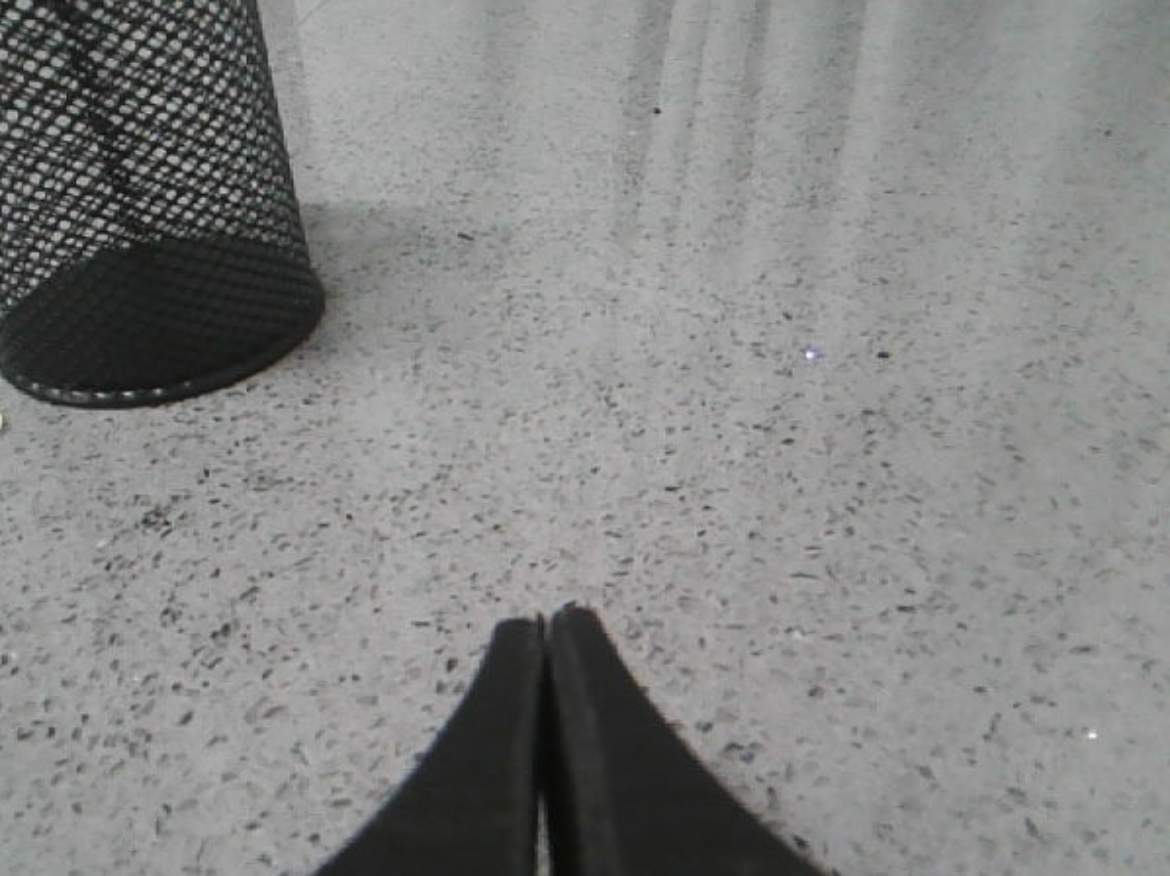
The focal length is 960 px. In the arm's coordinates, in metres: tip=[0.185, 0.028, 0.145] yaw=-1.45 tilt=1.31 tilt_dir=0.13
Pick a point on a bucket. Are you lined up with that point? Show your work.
Bucket: pixel (124, 194)
Where the gripper would land if lowered straight down: (572, 847)
Gap right in the picture ≈ -0.090 m
Gap up in the picture ≈ 0.123 m
Picture right, in the arm's axes = (cos(yaw), sin(yaw)) = (cos(-1.45), sin(-1.45)) = (0.121, -0.993)
Picture up, in the arm's axes = (-sin(yaw), cos(yaw)) = (0.993, 0.121)
Move = gap right * picture right + gap up * picture up = -0.090 * (0.121, -0.993) + 0.123 * (0.993, 0.121) = (0.111, 0.104) m
Target = tip + move = (0.185, 0.028) + (0.111, 0.104) = (0.296, 0.132) m
Length of the move = sqrt(0.111^2 + 0.104^2) = 0.152 m
Lined up (within 0.02 m)? 0.152 >= 0.02, so no
